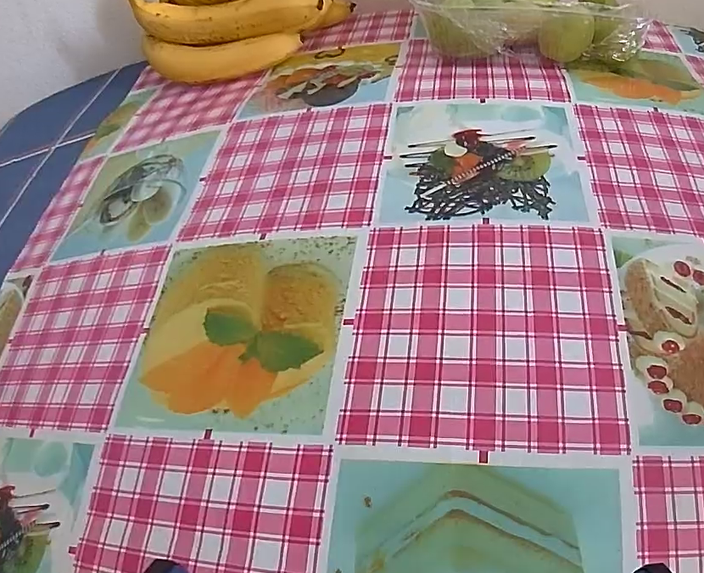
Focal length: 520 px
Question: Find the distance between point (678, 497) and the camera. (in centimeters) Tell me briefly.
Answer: Point (678, 497) appears at a camera distance of 16.2 cm.

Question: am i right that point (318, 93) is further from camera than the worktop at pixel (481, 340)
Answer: yes

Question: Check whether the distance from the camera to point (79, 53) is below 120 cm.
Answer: yes

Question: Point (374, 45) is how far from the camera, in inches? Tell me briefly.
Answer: From the viewpoint of this photo, point (374, 45) is 17.2 in away.

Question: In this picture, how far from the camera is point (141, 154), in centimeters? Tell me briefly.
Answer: The distance from the camera to point (141, 154) is 39.9 cm.

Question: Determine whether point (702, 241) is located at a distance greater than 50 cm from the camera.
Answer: no

